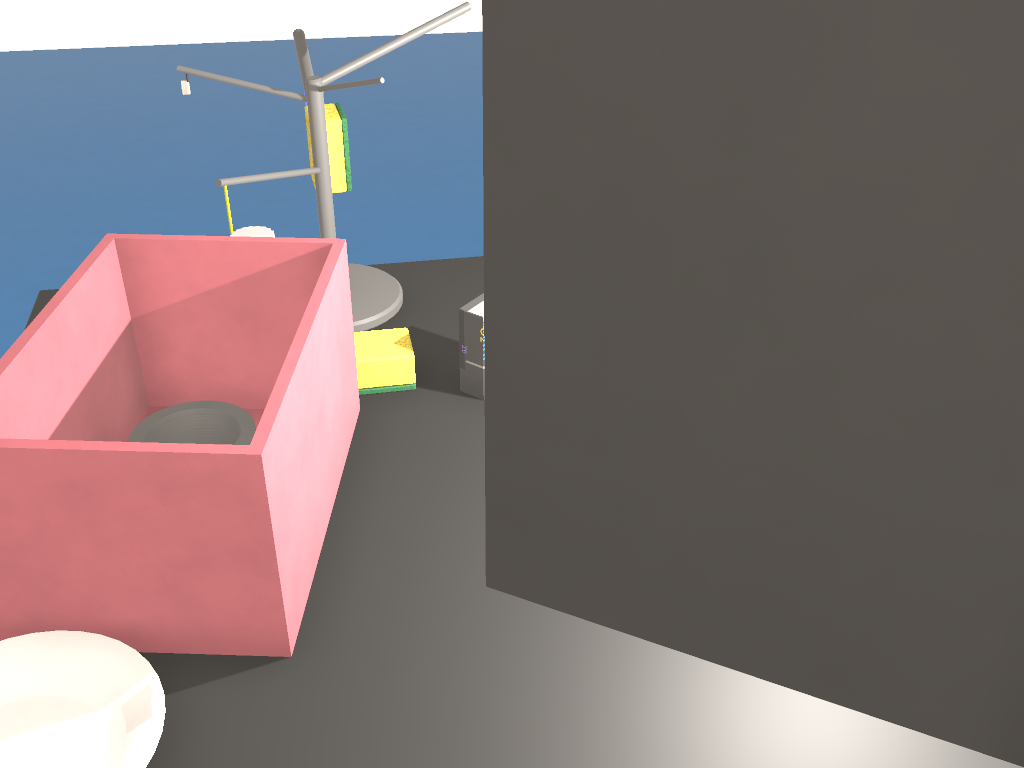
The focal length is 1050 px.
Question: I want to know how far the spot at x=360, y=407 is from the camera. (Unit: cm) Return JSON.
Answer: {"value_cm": 96.7}

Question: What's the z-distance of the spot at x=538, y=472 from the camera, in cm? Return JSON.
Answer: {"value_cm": 50.8}

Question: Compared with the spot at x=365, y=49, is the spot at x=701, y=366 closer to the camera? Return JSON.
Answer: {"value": true}

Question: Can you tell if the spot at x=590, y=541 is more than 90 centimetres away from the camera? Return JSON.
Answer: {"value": false}

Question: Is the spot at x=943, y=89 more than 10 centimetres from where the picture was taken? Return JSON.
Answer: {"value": true}

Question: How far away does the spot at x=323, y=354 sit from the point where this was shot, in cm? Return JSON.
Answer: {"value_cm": 79.4}

